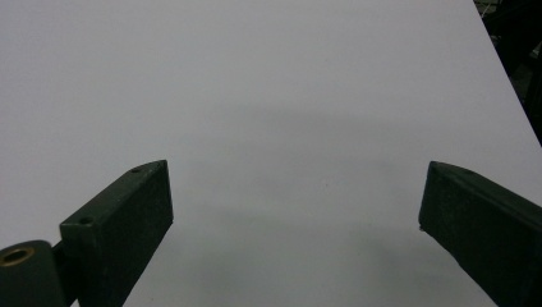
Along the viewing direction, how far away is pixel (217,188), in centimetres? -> 13
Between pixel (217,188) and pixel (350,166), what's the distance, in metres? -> 0.06
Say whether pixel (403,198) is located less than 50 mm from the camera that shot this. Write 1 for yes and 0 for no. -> 0
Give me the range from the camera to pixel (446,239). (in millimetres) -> 76
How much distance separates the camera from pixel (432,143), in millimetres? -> 142
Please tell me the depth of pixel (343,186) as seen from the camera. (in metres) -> 0.13
